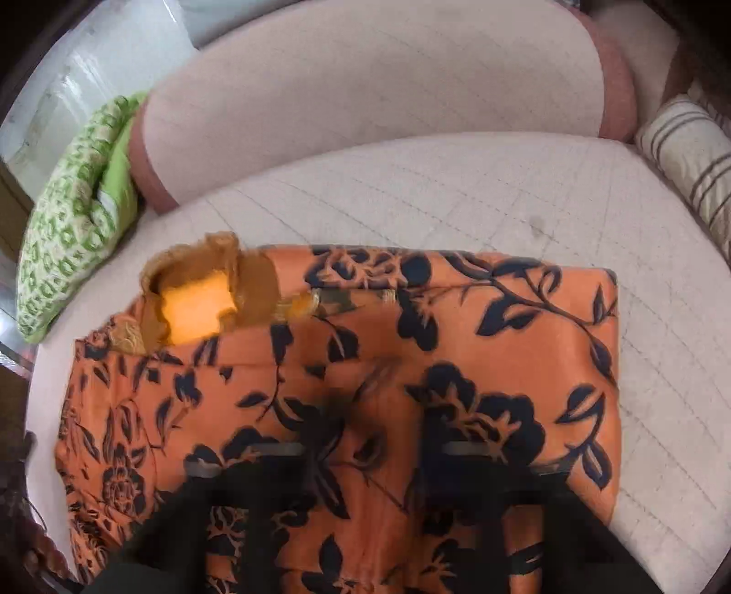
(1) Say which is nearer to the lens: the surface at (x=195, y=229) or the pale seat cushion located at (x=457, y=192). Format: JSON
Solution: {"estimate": "pale seat cushion located at (x=457, y=192)"}
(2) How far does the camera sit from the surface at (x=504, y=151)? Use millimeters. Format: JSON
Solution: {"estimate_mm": 243}
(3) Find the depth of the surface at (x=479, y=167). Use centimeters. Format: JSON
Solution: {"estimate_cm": 23.6}
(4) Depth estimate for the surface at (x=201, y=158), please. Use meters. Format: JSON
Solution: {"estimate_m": 0.284}
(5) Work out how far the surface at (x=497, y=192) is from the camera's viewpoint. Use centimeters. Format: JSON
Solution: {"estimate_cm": 21.4}
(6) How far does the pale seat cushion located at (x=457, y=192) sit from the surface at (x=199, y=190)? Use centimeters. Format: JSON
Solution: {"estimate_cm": 34.2}
